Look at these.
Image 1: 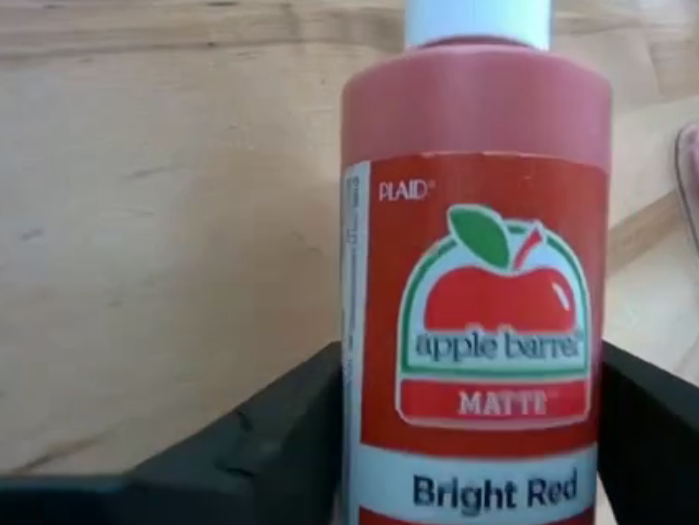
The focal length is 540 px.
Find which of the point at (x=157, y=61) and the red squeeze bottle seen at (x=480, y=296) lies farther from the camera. the point at (x=157, y=61)
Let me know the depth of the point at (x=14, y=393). 9.3 cm
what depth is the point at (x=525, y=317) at 7.1 cm
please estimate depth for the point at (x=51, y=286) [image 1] 9.8 cm
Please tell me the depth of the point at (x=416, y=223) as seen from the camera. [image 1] 7.5 cm
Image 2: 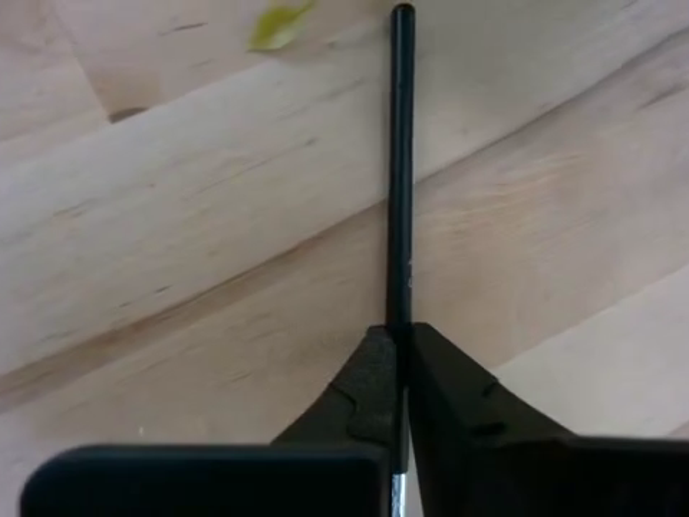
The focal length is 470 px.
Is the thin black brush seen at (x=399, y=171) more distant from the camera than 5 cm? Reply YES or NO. YES
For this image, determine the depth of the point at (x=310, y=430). 6.1 cm
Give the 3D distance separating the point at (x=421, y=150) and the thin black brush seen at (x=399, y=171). 0.7 cm
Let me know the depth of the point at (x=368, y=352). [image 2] 8.9 cm
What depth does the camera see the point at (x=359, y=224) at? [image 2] 9.5 cm
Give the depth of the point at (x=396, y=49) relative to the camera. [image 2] 9.0 cm
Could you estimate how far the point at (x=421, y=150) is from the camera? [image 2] 9.5 cm
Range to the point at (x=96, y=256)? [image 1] 10.3 cm
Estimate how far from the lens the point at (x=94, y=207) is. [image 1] 10.4 cm
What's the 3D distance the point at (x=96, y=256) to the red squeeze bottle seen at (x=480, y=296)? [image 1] 7.1 cm
